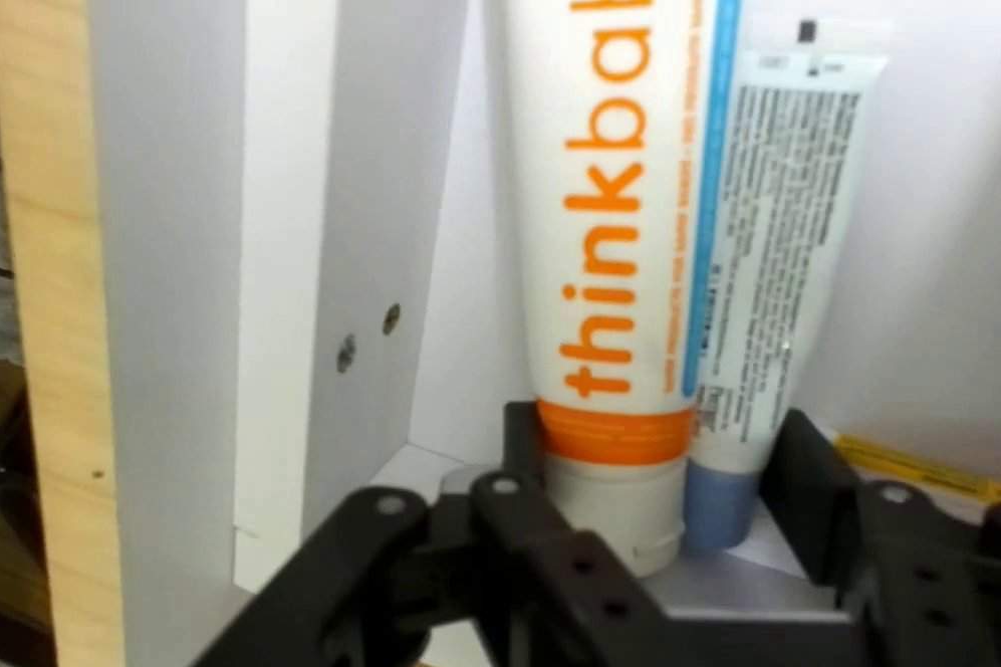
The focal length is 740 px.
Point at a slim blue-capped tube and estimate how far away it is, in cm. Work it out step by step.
Pixel: (774, 241)
Endpoints: (710, 270), (830, 288)
Size in pixels = sqrt((830 - 710)^2 + (288 - 270)^2) = 121 px
Physical size: about 2.3 cm
Depth = focal length * physical size / size in pixels = 740 * 2.3 / 121 = 14.1 cm
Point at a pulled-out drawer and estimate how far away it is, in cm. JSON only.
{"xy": [173, 301], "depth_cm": 11.8}
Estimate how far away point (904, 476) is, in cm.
15.7
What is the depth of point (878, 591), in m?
0.09
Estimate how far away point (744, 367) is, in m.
0.15
